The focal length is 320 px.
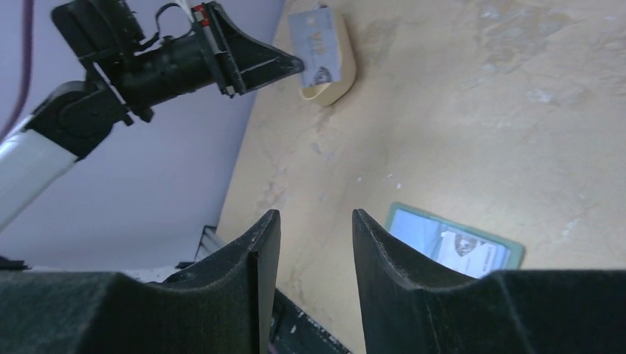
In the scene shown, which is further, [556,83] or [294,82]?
[294,82]

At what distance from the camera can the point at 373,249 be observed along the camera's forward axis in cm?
9.4

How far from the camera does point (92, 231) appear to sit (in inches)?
26.72

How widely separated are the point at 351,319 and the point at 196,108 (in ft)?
1.929

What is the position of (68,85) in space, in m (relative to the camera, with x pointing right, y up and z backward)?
(-0.261, 0.101, -0.329)

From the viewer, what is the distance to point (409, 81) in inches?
17.60

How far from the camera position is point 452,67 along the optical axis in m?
0.401

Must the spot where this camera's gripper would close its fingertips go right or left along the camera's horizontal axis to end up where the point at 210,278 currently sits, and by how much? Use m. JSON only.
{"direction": "left", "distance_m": 0.023}

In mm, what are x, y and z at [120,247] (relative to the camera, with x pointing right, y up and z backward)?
(-449, -147, -719)

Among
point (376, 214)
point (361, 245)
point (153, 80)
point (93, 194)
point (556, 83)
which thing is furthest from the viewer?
point (93, 194)

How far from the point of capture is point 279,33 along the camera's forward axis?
76.8cm

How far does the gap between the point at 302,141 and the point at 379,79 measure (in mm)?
187

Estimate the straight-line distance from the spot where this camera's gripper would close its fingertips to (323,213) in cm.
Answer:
37.0

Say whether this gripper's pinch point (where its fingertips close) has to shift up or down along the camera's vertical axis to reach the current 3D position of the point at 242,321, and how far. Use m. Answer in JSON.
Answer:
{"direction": "down", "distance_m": 0.017}

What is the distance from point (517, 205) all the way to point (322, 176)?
29.9 cm

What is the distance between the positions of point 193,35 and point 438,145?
0.309m

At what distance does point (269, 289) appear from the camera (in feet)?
0.365

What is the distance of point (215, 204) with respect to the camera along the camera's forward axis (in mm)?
832

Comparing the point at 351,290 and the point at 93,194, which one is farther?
the point at 93,194

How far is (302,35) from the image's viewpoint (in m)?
0.381

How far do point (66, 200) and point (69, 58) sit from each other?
27.7 centimetres

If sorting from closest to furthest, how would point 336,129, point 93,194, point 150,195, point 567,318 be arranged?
point 567,318
point 336,129
point 93,194
point 150,195

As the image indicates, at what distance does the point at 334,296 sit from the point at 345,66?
0.357 metres

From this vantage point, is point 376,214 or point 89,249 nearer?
point 376,214

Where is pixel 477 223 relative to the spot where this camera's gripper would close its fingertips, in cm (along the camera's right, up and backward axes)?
(17.0, -2.9, -18.9)

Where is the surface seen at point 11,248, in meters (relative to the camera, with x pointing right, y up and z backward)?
(-0.585, -0.126, -0.603)

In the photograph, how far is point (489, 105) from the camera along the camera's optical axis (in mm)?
357
